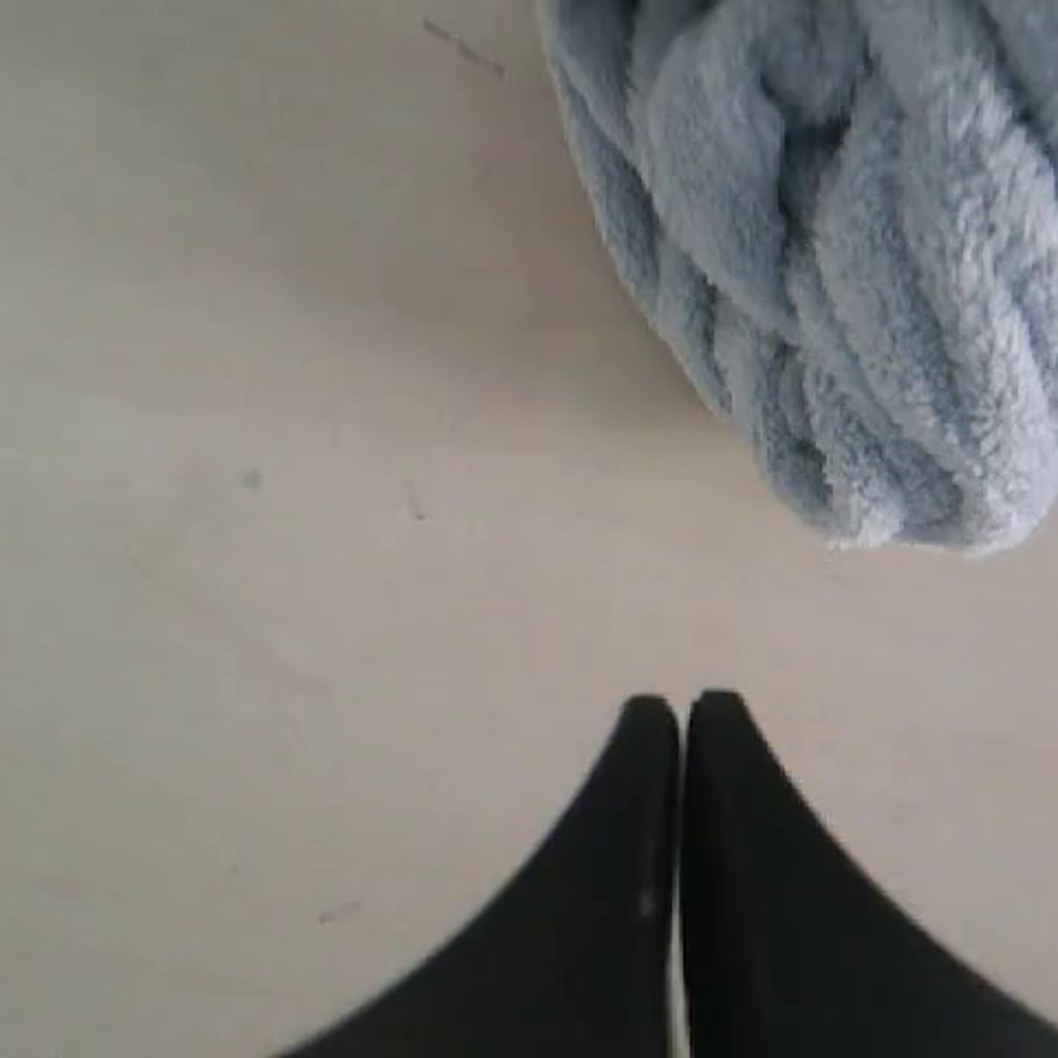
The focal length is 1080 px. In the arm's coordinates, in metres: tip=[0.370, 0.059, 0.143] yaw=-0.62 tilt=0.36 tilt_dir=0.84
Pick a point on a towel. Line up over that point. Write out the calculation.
Towel: at (964, 241)
Spot straight below the gripper: (652, 613)
Offset right in the picture ~ 0.036 m
Offset up in the picture ~ 0.065 m
Picture right, in the arm's axes = (cos(yaw), sin(yaw)) = (cos(-0.62), sin(-0.62)) = (0.814, -0.581)
Picture up, in the arm's axes = (-sin(yaw), cos(yaw)) = (0.581, 0.814)
Move = offset right * picture right + offset up * picture up = 0.036 * (0.814, -0.581) + 0.065 * (0.581, 0.814) = (0.067, 0.032) m
Goal = tip + move = (0.370, 0.059) + (0.067, 0.032) = (0.437, 0.091) m
Distance to move = sqrt(0.067**2 + 0.032**2) = 0.074 m
Lined up already (within 0.02 m)? 0.074 >= 0.02, so no
